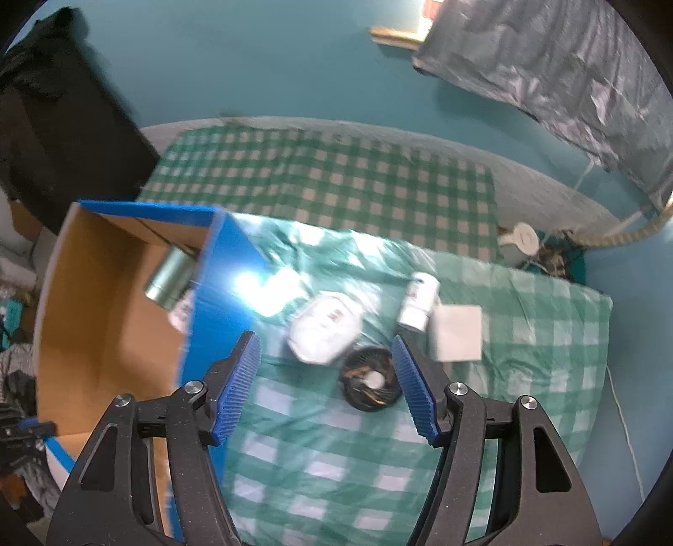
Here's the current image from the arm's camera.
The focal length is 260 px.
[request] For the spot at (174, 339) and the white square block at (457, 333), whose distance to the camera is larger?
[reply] the spot at (174, 339)
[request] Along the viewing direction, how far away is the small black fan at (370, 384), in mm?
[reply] 196 mm
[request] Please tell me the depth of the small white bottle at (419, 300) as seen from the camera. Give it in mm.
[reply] 216 mm
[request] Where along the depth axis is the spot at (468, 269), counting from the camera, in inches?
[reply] 9.6 in
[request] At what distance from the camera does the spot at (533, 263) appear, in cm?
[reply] 79.1 cm
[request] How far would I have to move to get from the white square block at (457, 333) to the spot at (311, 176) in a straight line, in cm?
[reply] 59.2 cm
